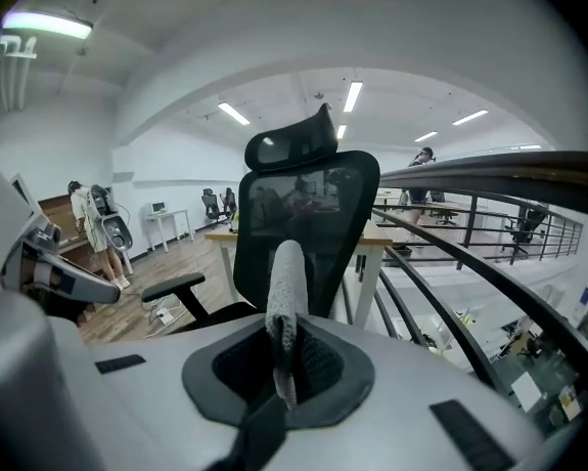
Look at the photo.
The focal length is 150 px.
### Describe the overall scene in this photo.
This is a wide-angle view of a bright indoor space with white walls, wood-look flooring and long ceiling lights. A black mesh office chair stands in the middle near a wooden-topped table, with dark railings on the right overlooking a lower level. A couple of people can be seen in the background.

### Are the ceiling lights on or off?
The ceiling lights are on.

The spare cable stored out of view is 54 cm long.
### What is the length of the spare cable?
The spare cable is 54 cm long.

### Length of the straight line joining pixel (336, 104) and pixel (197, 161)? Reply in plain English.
My estimate is 3.92 meters.

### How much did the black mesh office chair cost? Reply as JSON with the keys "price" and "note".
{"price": null, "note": "The photo does not show what the chair cost, so I can't tell."}

